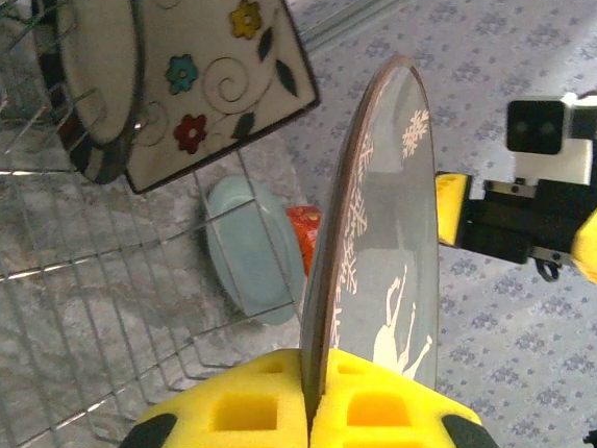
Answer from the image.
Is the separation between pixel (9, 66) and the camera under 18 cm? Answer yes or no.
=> No.
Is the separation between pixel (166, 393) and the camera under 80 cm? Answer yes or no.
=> Yes.
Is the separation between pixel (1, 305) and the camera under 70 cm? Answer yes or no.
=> Yes.
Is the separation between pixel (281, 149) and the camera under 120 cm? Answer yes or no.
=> Yes.
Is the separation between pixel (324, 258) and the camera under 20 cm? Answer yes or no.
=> Yes.
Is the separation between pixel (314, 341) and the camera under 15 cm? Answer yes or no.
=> Yes.
